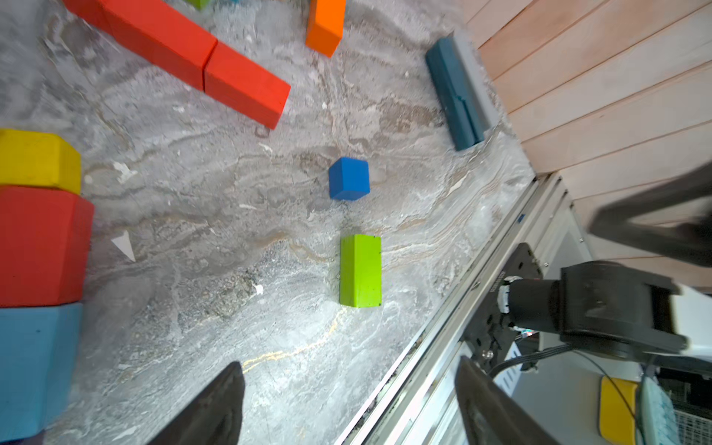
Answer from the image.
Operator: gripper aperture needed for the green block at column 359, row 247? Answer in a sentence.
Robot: The width of the green block at column 359, row 247 is 3.8 cm.
